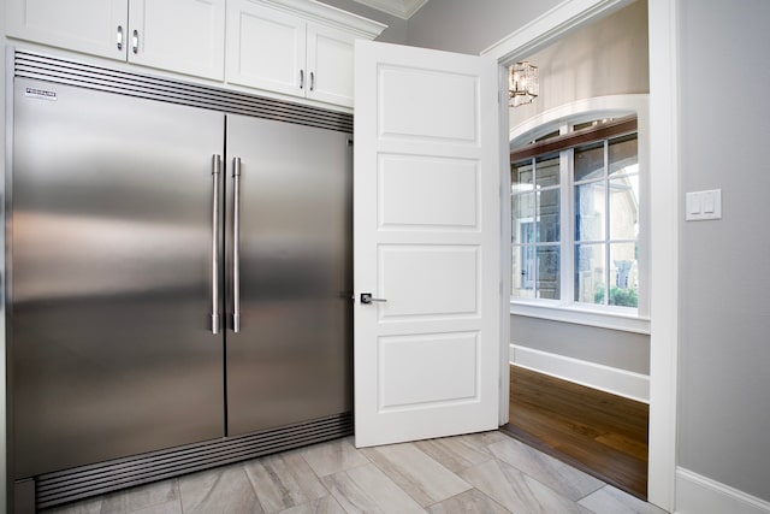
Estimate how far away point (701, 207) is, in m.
1.56
